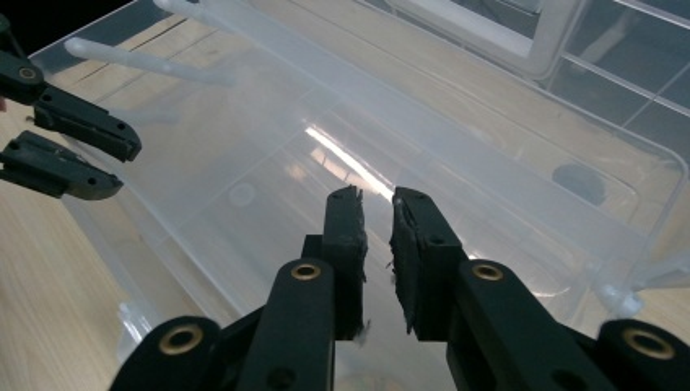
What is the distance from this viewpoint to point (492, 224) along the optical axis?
32.6 centimetres

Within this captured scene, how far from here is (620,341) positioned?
56 mm

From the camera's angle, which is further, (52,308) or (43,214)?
(43,214)

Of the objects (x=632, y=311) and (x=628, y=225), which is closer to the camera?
(x=632, y=311)

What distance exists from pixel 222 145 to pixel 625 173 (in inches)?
16.51

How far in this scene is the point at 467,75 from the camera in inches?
17.07

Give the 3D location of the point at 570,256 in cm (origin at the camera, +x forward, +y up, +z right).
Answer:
(30.8, -5.4, 19.8)

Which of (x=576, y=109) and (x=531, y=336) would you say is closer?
(x=531, y=336)

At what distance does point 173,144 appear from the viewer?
384mm

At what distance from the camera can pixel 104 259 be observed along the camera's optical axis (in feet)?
1.033

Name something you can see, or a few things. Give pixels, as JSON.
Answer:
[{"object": "clear inner tray", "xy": [267, 145]}]

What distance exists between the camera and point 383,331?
28.0cm

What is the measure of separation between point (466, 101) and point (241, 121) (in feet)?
0.851

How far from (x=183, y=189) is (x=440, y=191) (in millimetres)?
254

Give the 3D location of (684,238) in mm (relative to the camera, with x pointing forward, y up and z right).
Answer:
(318, -39, 308)

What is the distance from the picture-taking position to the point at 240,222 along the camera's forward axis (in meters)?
0.331

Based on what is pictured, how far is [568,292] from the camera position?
292 mm

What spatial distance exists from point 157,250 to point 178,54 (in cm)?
27.9
